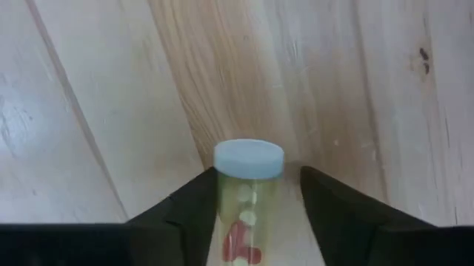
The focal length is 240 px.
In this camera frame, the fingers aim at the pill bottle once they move up.
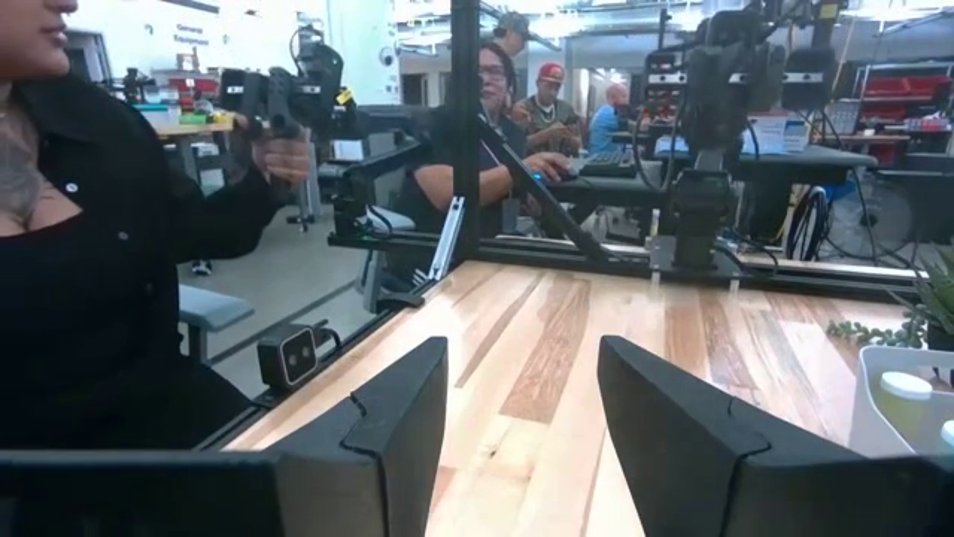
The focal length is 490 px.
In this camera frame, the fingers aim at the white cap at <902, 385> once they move down.
